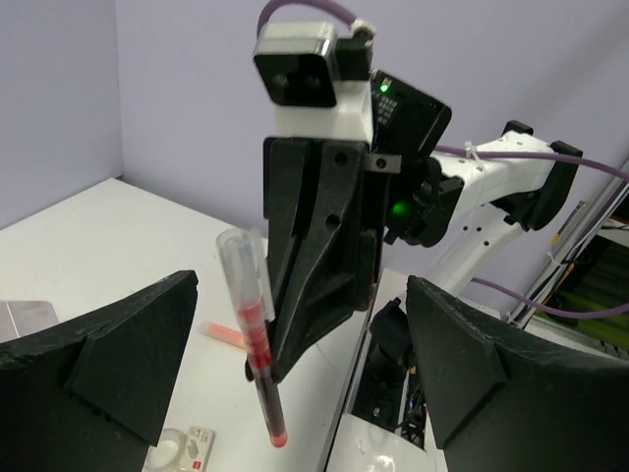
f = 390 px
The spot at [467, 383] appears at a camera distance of 9cm.
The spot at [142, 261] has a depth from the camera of 74cm.
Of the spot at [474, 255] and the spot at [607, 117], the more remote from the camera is the spot at [607, 117].
